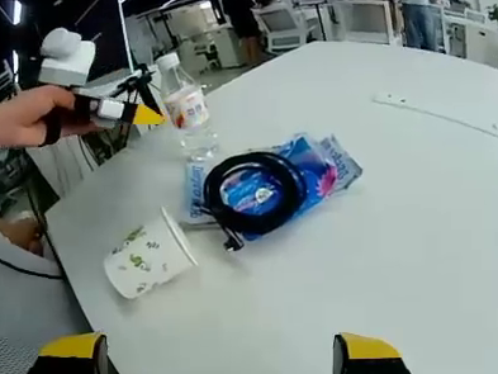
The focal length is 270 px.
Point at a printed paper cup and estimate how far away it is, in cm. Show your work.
Position in the image: (148, 255)
Endpoints: (131, 233), (161, 283)
Size in the image = sqrt((161 - 131)^2 + (283 - 233)^2) = 58 px
Real size: about 5.5 cm
Depth = focal length * real size / size in the image = 270 * 5.5 / 58 = 25.6 cm
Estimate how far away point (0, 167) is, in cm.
324.5
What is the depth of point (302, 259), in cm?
23.6
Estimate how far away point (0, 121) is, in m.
0.222
